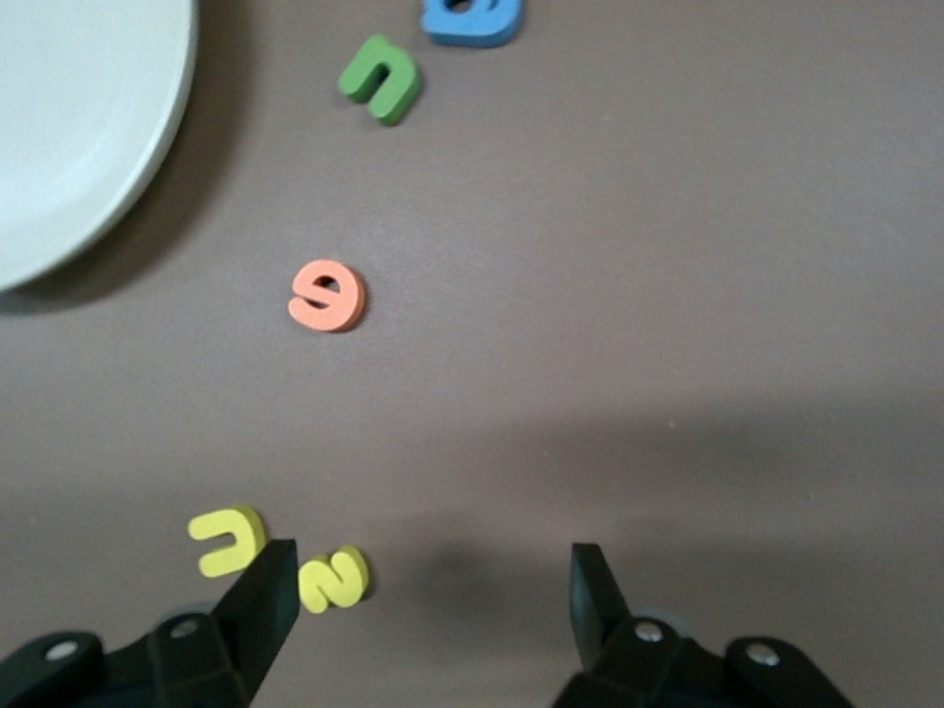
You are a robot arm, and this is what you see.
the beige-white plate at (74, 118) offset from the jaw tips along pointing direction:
7.5cm
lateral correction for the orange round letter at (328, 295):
Left
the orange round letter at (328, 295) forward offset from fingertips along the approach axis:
5.2cm
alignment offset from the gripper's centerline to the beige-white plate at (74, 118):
Left 14.5cm, up 14.5cm
